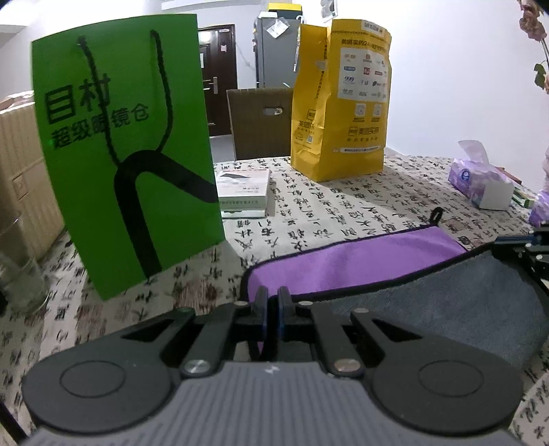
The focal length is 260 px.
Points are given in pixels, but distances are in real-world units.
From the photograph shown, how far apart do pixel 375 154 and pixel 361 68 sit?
189 mm

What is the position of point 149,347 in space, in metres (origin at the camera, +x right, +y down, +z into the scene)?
(-0.036, 0.034, 0.062)

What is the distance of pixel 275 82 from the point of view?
8.547 feet

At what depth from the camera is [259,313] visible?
10.1cm

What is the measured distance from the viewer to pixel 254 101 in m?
1.03

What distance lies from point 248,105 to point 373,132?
76.4 cm

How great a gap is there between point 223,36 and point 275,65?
1.85 meters

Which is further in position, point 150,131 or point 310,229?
point 310,229

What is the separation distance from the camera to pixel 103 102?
6.42 inches

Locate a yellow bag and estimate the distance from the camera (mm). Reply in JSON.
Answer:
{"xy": [339, 102], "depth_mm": 384}

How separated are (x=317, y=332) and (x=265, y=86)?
3053 mm

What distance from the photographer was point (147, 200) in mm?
231

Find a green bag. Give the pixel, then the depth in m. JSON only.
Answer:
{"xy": [126, 164], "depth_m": 0.202}

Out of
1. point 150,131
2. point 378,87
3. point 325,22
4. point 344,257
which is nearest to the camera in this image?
point 150,131

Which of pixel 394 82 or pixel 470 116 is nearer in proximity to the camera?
pixel 470 116

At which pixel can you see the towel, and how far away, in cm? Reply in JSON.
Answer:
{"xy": [360, 260], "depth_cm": 26.6}

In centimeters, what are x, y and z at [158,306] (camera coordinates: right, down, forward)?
(-11.1, 7.5, 22.2)

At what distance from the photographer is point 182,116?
0.727ft

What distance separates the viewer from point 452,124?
80.9 centimetres

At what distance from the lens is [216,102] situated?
144.52 inches
